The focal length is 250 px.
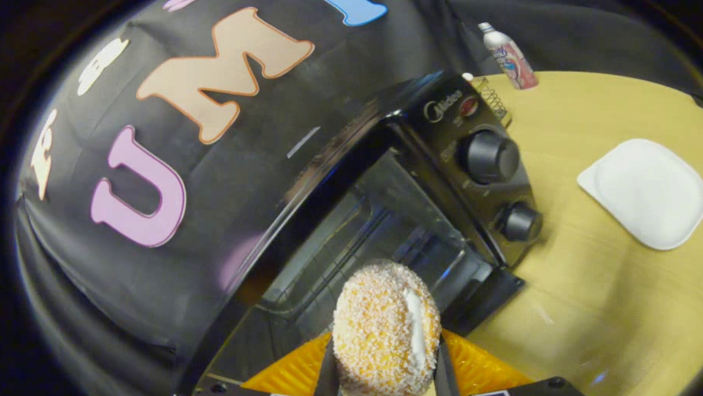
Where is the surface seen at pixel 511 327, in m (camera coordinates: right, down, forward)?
(0.133, 0.121, 0.153)

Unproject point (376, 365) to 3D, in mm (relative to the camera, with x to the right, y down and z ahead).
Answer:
(8, 82, 85)

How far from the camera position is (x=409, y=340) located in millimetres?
94

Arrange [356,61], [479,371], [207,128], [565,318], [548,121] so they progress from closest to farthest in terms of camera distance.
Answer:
[479,371] < [565,318] < [548,121] < [207,128] < [356,61]

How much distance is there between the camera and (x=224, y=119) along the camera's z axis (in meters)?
0.50

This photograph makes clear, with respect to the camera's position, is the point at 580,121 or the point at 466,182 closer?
the point at 466,182

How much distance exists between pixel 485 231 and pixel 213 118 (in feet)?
1.93

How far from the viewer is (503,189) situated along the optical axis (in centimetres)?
14.4

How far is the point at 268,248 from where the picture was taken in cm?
11.0

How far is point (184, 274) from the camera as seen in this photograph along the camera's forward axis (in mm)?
543

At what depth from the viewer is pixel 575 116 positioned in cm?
26.0

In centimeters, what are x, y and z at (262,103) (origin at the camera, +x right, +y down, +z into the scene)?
(-21.2, -25.8, 52.5)

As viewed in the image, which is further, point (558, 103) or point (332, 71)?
point (332, 71)

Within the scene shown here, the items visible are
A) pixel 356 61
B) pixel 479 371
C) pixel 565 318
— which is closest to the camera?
pixel 479 371

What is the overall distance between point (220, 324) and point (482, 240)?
18.0 cm

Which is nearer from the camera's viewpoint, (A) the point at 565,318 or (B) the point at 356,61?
(A) the point at 565,318

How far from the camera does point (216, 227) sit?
0.56m

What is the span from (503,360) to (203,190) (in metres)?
0.64

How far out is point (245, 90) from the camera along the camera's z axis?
50.0cm

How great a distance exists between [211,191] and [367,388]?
0.58m

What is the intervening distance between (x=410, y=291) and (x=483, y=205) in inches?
3.07

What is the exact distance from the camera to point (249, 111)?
520mm

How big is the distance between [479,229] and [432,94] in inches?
4.07
